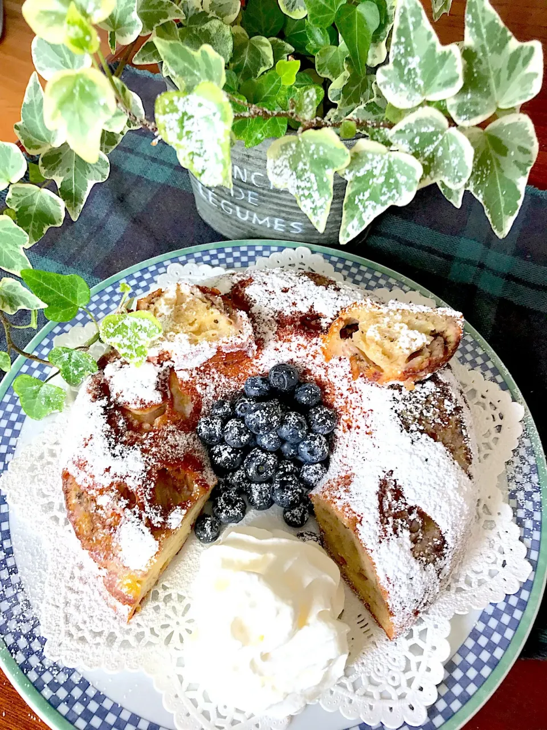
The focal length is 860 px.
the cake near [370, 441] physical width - 20.3 centimetres
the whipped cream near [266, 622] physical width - 8.8 centimetres
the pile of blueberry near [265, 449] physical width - 7.0 centimetres
